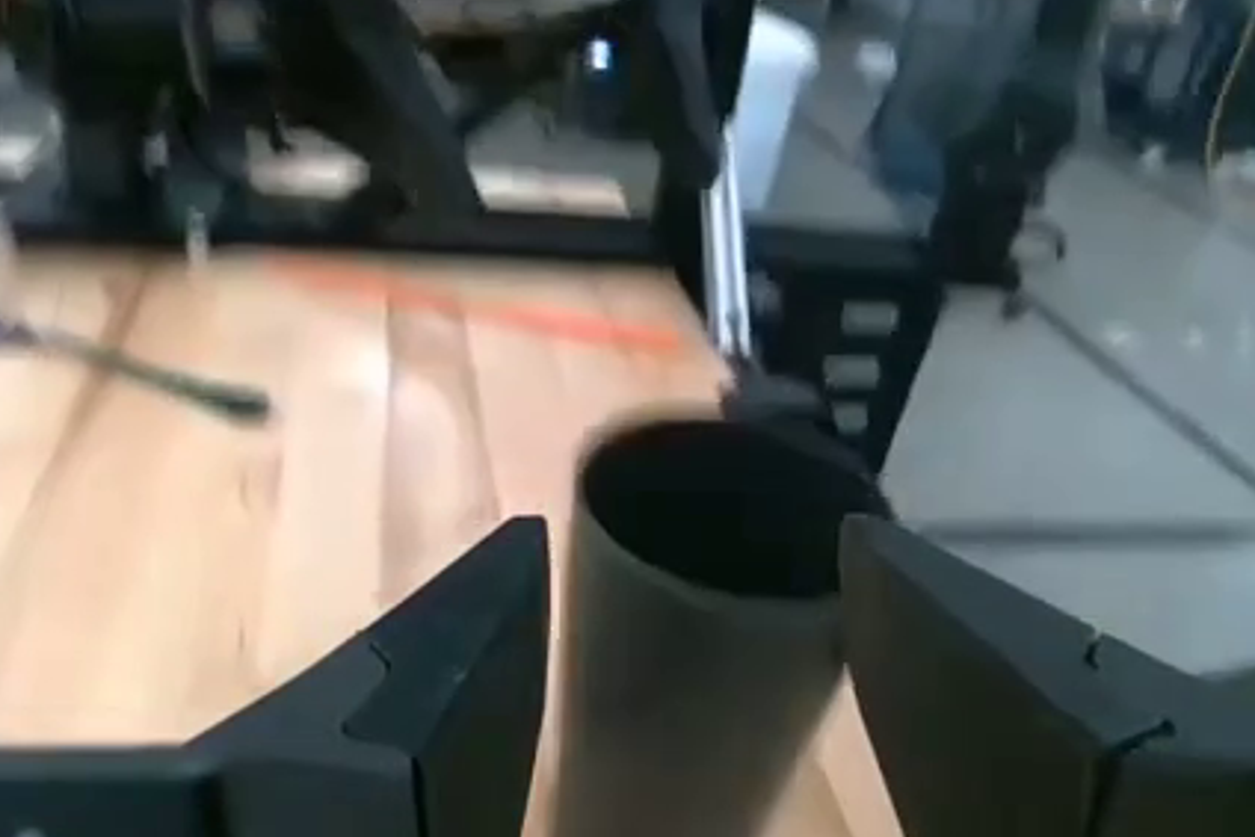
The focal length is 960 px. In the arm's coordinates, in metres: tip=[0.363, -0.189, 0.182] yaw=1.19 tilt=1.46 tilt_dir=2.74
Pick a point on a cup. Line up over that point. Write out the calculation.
Cup: at (679, 634)
Where the gripper would land: below the image
Offset right in the image ≈ 0.016 m
Offset up in the image ≈ 0.072 m
Image right, in the arm's axes = (cos(yaw), sin(yaw)) = (cos(1.19), sin(1.19)) = (0.372, 0.928)
Image up, in the arm's axes = (-sin(yaw), cos(yaw)) = (-0.928, 0.372)
Move = offset right · image right + offset up · image up = 0.016 · (0.372, 0.928) + 0.072 · (-0.928, 0.372) = (-0.061, 0.042) m
New position = tip + move = (0.363, -0.189) + (-0.061, 0.042) = (0.302, -0.147) m
Distance to move = √((-0.061)² + 0.042²) = 0.074 m
Already lined up (within 0.02 m)? 0.074 ≥ 0.02, so no
